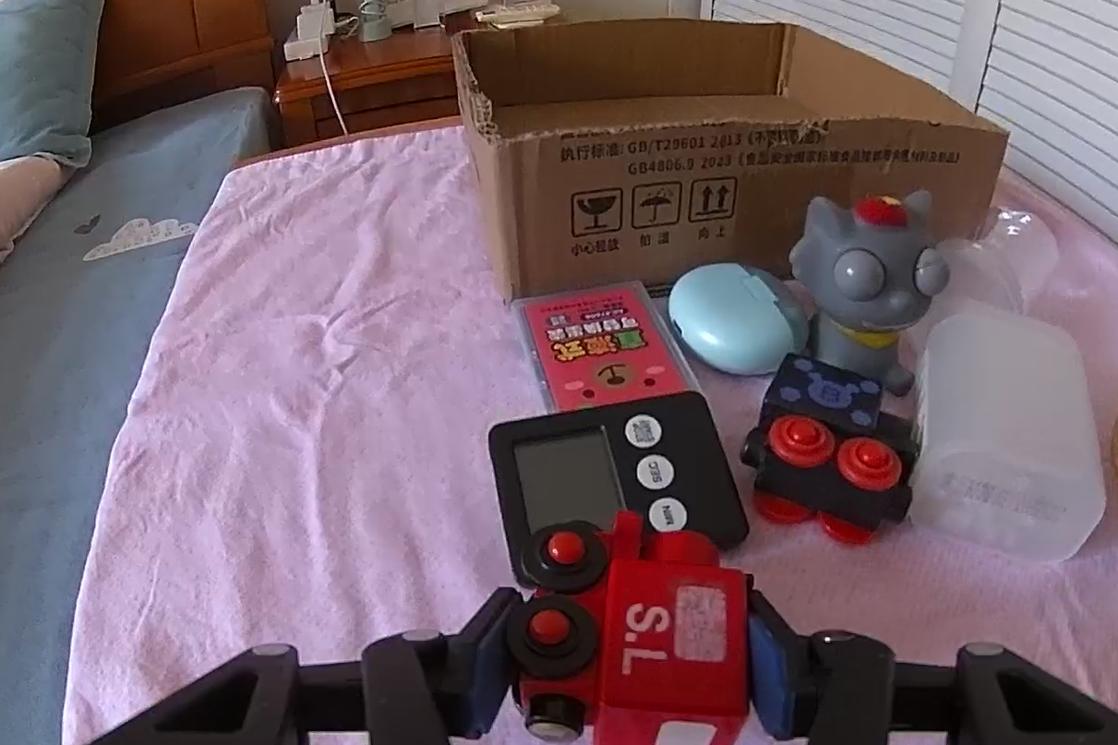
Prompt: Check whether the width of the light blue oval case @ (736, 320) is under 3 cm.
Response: No

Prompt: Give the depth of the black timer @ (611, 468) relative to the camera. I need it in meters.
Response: 0.202

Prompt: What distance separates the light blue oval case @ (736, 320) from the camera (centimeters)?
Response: 24.9

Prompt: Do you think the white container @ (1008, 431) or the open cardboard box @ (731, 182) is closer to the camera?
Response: white container

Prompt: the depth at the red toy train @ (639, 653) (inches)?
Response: 4.9

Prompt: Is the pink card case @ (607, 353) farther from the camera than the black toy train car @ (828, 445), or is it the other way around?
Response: pink card case

